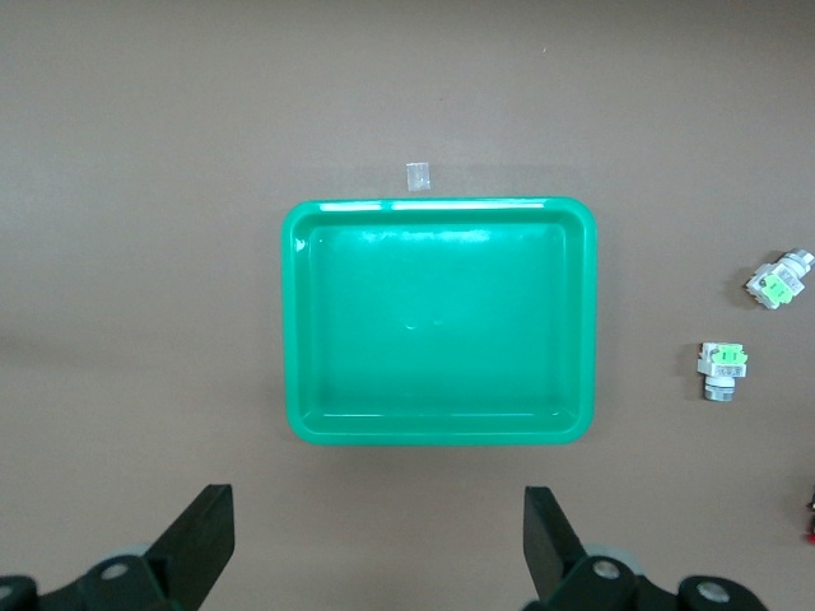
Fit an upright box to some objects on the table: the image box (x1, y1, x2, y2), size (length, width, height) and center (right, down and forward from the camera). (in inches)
1. white green push-button switch: [698, 342, 748, 401]; [2.4, 1.9, 0.7]; [13.8, 2.9, 21.5] in
2. green plastic tray: [281, 197, 596, 444]; [13.1, 10.5, 1.3]; [1.3, 0.8, 21.4] in

